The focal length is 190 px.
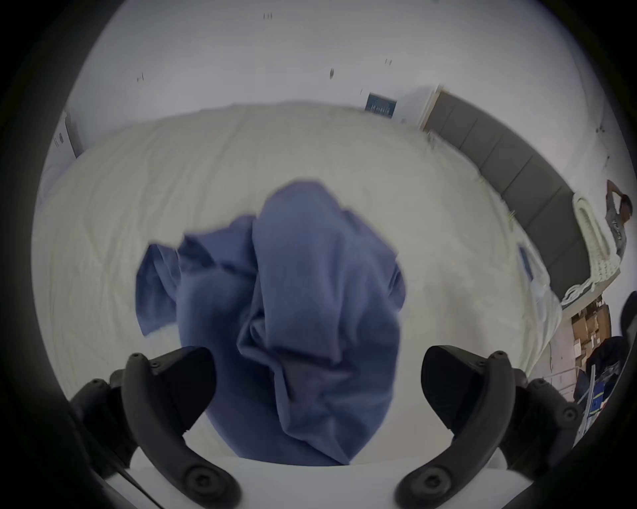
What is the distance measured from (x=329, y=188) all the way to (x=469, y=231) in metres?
0.334

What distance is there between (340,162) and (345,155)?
0.045 meters

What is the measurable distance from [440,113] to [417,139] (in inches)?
14.00

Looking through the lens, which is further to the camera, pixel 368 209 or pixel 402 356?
pixel 368 209

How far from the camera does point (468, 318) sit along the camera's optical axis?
0.226 m

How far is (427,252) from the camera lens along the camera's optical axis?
278 millimetres

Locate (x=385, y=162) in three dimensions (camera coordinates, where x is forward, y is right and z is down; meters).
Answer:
(0.414, 0.164, -0.232)

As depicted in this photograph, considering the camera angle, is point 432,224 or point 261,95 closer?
point 432,224

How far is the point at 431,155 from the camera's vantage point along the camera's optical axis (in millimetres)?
538

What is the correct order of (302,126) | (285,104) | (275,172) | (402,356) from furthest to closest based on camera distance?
(285,104)
(302,126)
(275,172)
(402,356)

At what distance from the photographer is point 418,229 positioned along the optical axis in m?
0.302

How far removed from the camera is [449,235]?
0.315 m

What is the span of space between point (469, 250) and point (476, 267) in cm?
4.0

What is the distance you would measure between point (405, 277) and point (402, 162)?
36.3cm

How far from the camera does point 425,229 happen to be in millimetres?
306

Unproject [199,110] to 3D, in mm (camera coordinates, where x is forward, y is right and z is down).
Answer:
(543, -520, -632)

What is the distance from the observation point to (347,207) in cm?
29.2

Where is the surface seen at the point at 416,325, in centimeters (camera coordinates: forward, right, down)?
(20.9, 12.5, 8.9)

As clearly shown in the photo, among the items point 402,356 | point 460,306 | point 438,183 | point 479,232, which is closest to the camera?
point 402,356

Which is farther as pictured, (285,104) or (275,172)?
(285,104)

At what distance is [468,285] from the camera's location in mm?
260

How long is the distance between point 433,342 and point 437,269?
0.118 metres

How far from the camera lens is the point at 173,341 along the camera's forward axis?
0.143 metres
